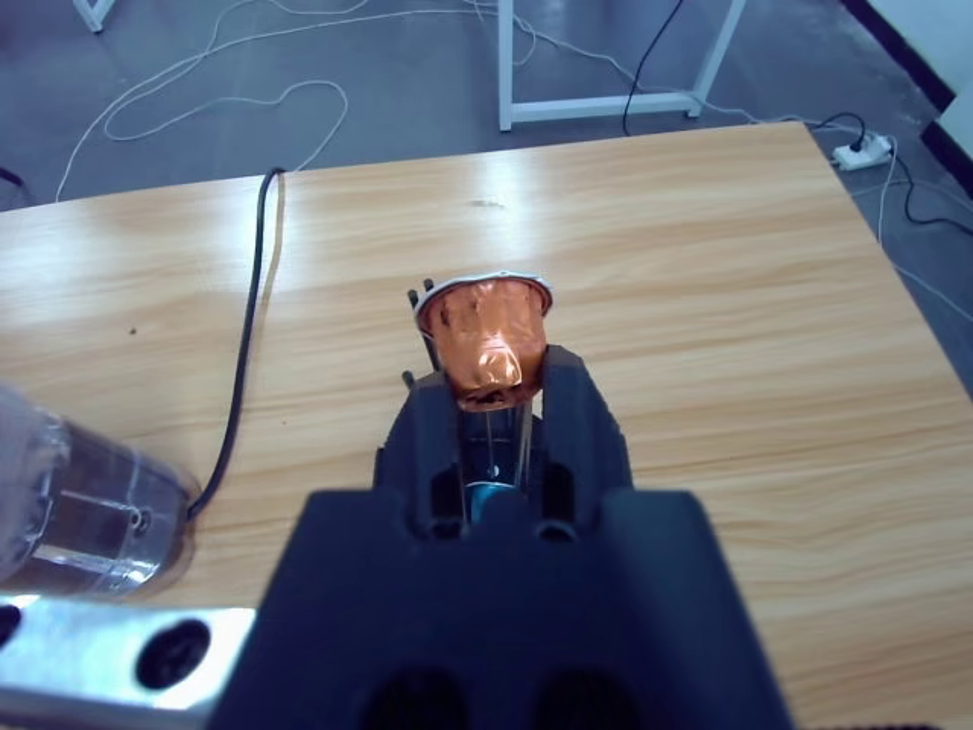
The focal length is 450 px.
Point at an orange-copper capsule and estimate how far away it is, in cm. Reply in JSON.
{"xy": [481, 320], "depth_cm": 11.0}
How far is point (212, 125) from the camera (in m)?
1.716
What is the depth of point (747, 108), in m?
1.661
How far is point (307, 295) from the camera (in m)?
0.414
